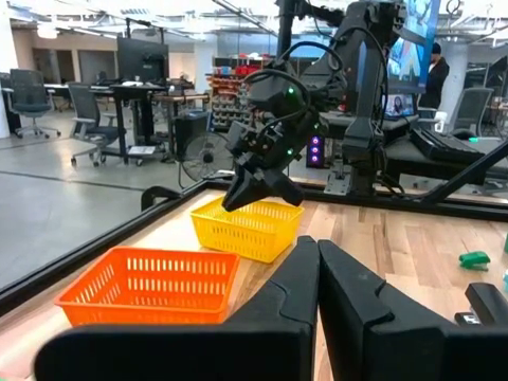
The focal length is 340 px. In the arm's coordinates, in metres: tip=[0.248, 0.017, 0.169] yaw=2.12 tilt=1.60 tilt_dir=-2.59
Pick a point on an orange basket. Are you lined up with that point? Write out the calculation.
Orange basket: at (145, 286)
Going straight down, the gripper lands: below the image
Gap right in the image ≈ -0.176 m
Gap up in the image ≈ 0.261 m
Image right, in the arm's axes = (cos(yaw), sin(yaw)) = (cos(2.12), sin(2.12)) = (-0.522, 0.853)
Image up, in the arm's axes = (-sin(yaw), cos(yaw)) = (-0.853, -0.522)
Move = gap right · image right + gap up · image up = -0.176 · (-0.522, 0.853) + 0.261 · (-0.853, -0.522) = (-0.131, -0.286) m
New position = tip + move = (0.248, 0.017) + (-0.131, -0.286) = (0.117, -0.269) m
Distance to move = √((-0.131)² + (-0.286)²) = 0.315 m
Lined up (within 0.02 m)? 0.315 ≥ 0.02, so no
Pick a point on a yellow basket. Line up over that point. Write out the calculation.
Yellow basket: at (253, 232)
Going straight down, the gripper lands: below the image
Gap right in the image ≈ -0.054 m
Gap up in the image ≈ 0.370 m
Image right, in the arm's axes = (cos(yaw), sin(yaw)) = (cos(2.12), sin(2.12)) = (-0.522, 0.853)
Image up, in the arm's axes = (-sin(yaw), cos(yaw)) = (-0.853, -0.522)
Move = gap right · image right + gap up · image up = -0.054 · (-0.522, 0.853) + 0.370 · (-0.853, -0.522) = (-0.287, -0.239) m
New position = tip + move = (0.248, 0.017) + (-0.287, -0.239) = (-0.039, -0.222) m
Distance to move = √((-0.287)² + (-0.239)²) = 0.373 m
Already lined up (within 0.02 m)? 0.373 ≥ 0.02, so no
